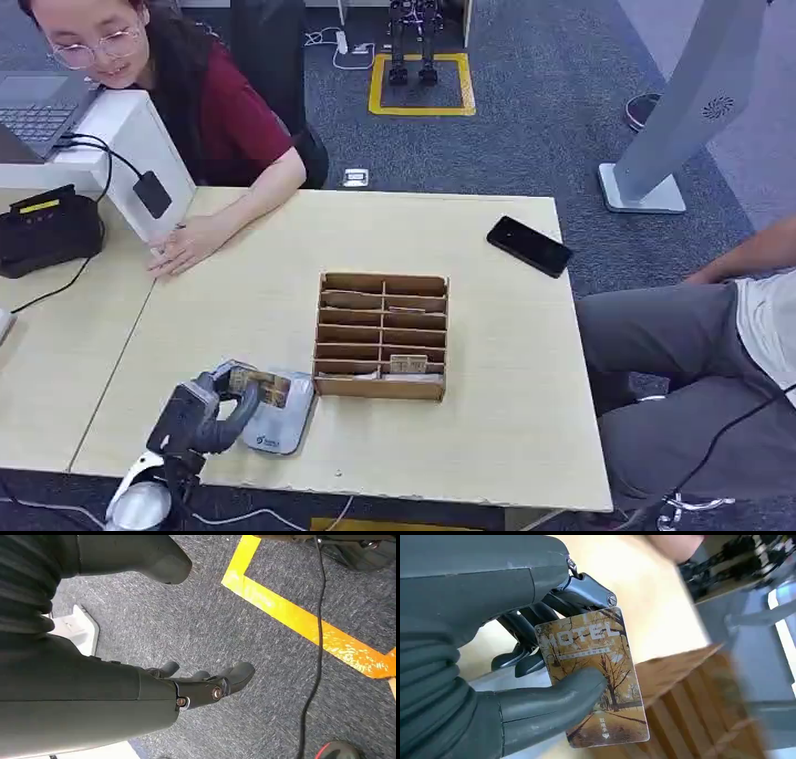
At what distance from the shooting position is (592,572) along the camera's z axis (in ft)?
0.987

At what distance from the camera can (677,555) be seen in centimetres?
49.7
